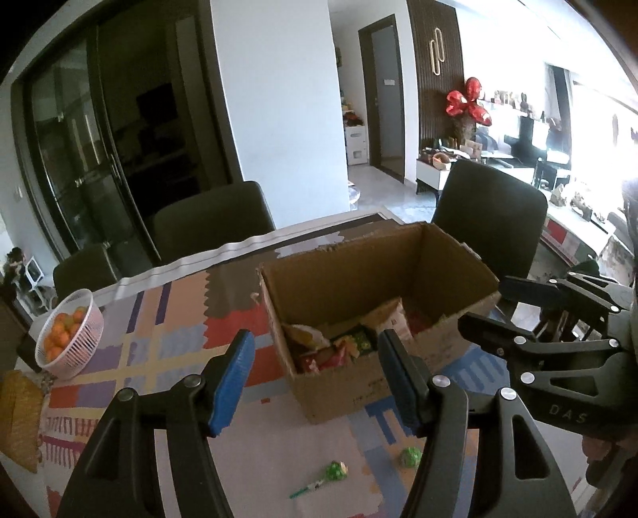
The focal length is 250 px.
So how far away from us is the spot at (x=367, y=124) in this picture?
About 297.3 cm
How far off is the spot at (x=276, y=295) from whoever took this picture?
About 29.8 cm
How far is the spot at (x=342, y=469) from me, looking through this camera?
About 19.9 cm
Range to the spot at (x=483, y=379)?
About 26.4 cm
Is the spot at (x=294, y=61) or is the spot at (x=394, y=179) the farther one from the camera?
The spot at (x=394, y=179)
